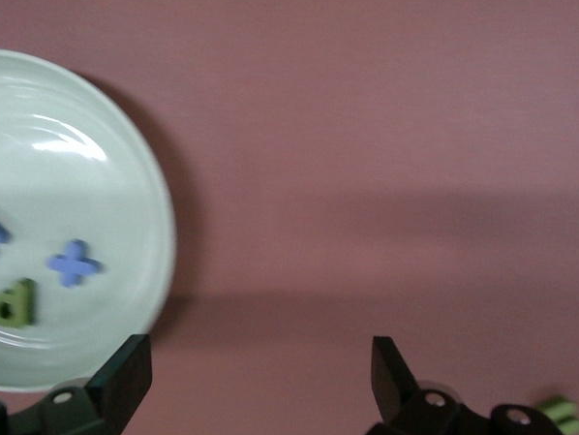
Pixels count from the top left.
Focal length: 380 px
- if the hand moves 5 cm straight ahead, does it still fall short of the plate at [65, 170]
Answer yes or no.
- Yes
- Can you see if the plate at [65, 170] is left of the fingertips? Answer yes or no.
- Yes
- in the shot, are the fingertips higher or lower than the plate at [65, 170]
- Lower
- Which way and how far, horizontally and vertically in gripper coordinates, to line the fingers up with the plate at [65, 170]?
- Left by 12.5 cm; up by 8.4 cm
